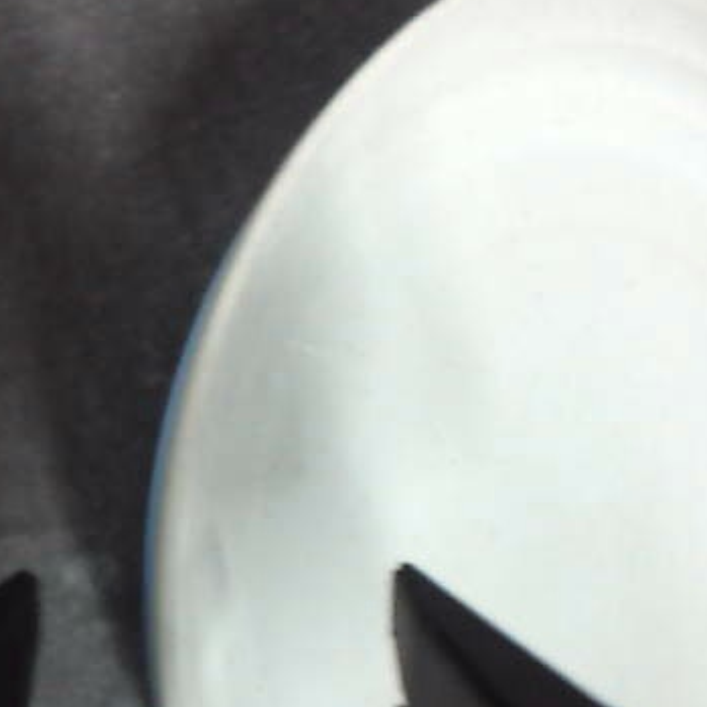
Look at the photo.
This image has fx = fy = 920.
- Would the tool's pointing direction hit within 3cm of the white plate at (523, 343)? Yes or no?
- no
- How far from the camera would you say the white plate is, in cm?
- 17.7cm
